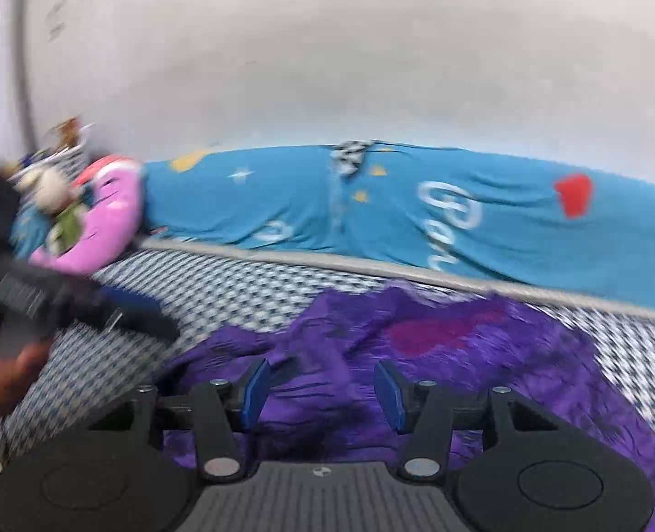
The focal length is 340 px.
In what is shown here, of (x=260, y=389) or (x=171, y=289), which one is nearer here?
(x=260, y=389)

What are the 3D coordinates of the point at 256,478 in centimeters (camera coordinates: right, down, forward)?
(-1.3, 3.8, 5.2)

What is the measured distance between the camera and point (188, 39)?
59.6cm

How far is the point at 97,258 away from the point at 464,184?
64.8 centimetres

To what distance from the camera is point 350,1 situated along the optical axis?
0.45 metres

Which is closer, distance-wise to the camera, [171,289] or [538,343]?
[538,343]

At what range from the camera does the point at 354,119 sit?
54.2 cm

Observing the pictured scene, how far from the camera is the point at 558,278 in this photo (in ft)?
1.23

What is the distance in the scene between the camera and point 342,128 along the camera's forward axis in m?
0.56

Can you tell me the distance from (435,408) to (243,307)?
1.188 feet

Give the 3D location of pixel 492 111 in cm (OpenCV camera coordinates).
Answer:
(24.8, -23.6, 43.7)

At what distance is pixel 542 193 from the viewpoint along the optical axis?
37.2cm

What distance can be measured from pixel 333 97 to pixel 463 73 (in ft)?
0.73

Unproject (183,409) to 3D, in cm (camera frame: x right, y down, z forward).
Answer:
(-3.8, 3.8, 7.9)

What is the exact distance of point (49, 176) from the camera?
562 millimetres

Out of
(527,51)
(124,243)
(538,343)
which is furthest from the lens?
(124,243)

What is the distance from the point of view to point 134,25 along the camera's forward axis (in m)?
0.63

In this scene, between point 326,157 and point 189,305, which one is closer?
point 189,305

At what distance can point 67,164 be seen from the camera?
0.70 metres

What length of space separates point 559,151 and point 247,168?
51.3 centimetres

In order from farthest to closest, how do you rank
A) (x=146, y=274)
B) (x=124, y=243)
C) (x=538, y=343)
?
(x=124, y=243)
(x=146, y=274)
(x=538, y=343)

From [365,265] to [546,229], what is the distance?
0.835 ft

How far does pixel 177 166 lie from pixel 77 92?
0.70 m
